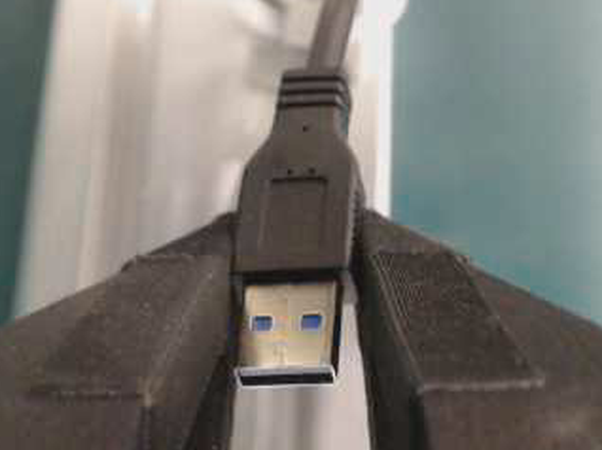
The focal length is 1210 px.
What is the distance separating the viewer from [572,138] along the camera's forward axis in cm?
23.7

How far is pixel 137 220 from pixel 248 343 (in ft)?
0.227

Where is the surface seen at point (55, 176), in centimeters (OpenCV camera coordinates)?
(-4.2, -0.8, 20.9)

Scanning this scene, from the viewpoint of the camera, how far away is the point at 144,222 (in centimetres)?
21.0

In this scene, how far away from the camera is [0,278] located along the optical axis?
22.4cm

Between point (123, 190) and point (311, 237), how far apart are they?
0.070 metres

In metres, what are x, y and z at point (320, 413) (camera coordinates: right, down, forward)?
(0.003, 0.031, 0.201)

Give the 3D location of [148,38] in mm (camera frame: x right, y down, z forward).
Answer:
(-28, -34, 220)

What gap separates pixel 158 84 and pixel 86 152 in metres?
0.018

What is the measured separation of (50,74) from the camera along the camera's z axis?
0.215 metres

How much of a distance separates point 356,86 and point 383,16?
13mm

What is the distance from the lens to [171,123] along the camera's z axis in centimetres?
21.5

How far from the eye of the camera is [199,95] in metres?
0.216

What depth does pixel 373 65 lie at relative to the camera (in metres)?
0.208

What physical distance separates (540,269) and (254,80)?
0.065m

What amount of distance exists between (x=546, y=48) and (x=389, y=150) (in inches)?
1.91

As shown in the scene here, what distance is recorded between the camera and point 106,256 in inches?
8.19

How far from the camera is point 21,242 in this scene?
226 mm
